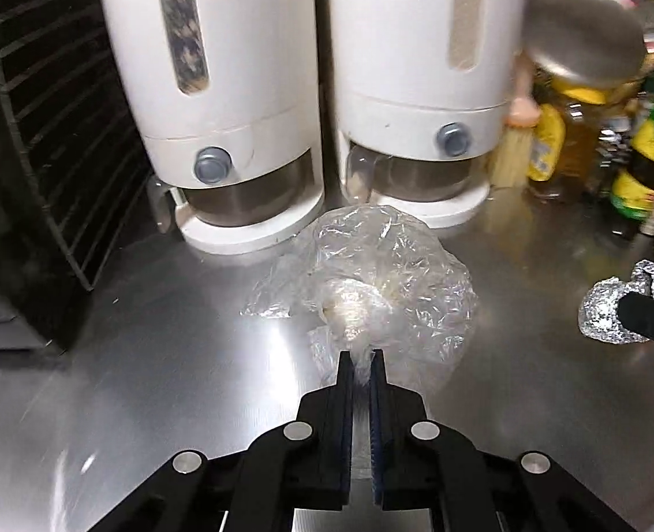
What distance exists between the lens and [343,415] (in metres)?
0.085

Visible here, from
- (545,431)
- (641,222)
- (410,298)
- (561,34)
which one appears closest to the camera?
(410,298)

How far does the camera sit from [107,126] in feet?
1.014

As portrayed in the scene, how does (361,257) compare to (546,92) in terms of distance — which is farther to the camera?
(546,92)

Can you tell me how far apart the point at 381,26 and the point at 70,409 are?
36.0cm

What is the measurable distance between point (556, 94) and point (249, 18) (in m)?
0.278

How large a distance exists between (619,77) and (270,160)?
1.031ft

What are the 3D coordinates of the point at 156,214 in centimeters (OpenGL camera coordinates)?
(-16.0, 4.8, -30.2)

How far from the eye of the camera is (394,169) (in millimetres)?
292

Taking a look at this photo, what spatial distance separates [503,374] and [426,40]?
22.6 centimetres

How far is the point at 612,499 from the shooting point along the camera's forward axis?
0.433 ft

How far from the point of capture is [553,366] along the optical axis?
0.679ft

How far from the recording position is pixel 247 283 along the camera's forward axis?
0.937 feet

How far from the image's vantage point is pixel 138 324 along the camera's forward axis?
0.869 feet

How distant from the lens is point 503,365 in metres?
0.214

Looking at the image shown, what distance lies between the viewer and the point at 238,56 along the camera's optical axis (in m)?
0.190

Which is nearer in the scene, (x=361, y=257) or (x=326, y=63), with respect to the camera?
(x=361, y=257)

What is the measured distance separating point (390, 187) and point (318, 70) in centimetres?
12.6

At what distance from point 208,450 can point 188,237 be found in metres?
0.194

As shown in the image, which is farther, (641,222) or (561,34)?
(641,222)

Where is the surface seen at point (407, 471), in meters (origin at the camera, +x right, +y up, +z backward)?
(0.016, -0.043, -0.063)

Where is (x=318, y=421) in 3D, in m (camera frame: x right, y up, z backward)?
(-0.003, -0.039, -0.083)

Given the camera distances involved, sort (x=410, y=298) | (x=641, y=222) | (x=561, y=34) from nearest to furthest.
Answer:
(x=410, y=298)
(x=561, y=34)
(x=641, y=222)
